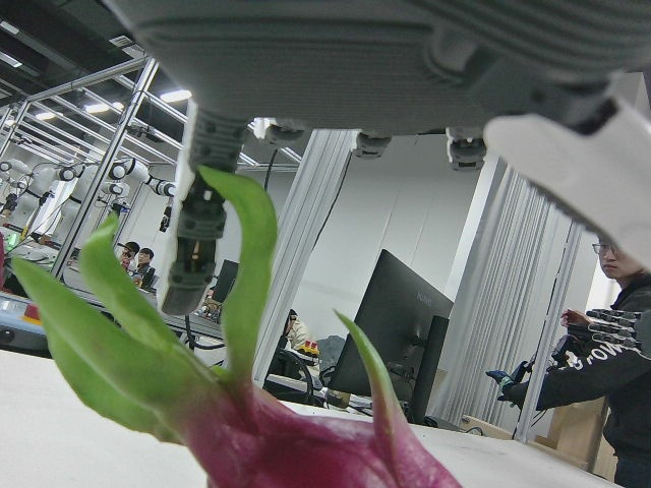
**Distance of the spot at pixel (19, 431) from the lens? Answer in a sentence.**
The spot at pixel (19, 431) sits 30.9 centimeters from the camera.

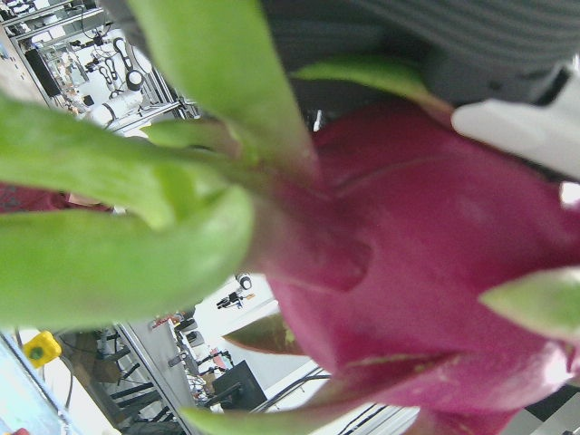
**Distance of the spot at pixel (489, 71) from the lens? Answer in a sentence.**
The spot at pixel (489, 71) sits 7.5 centimeters from the camera.

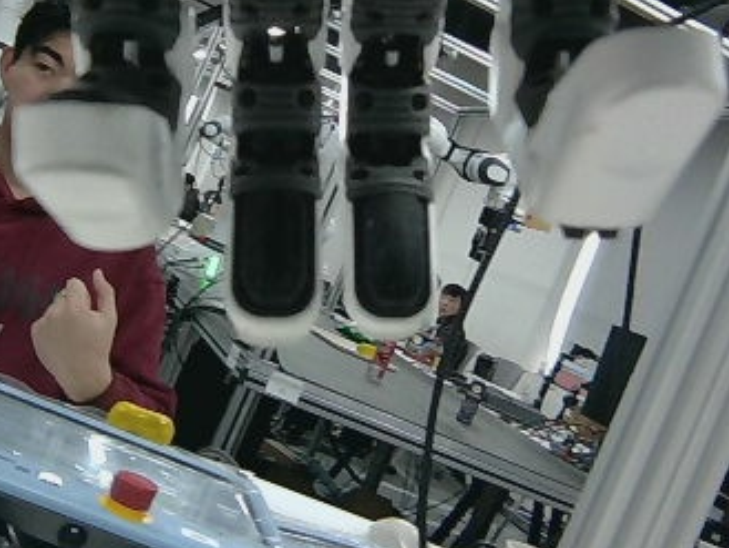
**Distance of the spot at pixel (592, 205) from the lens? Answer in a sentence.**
The spot at pixel (592, 205) sits 13.7 centimeters from the camera.

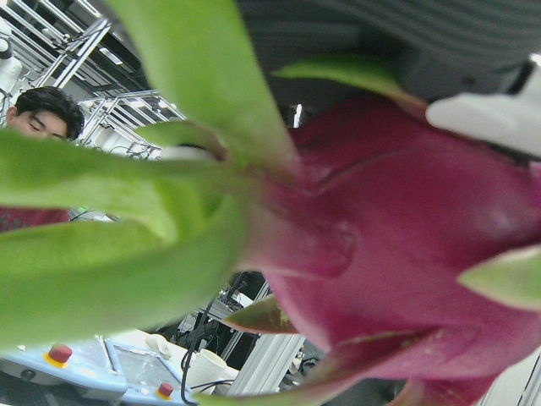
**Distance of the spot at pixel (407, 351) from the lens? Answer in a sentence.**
The spot at pixel (407, 351) sits 10.1 centimeters from the camera.

